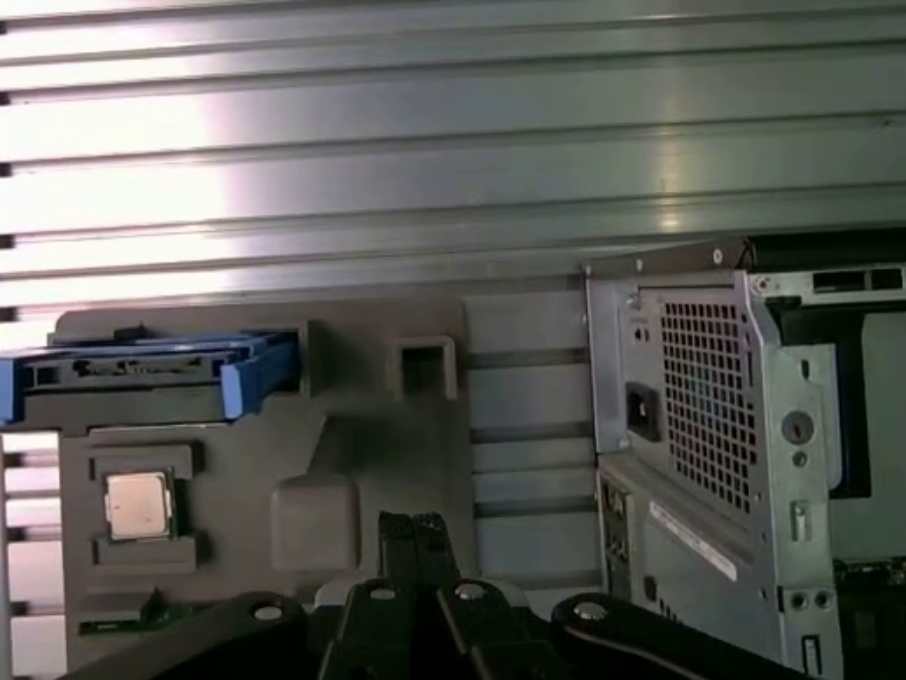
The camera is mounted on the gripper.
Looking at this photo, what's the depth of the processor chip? 34.9 cm
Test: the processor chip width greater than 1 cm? Yep
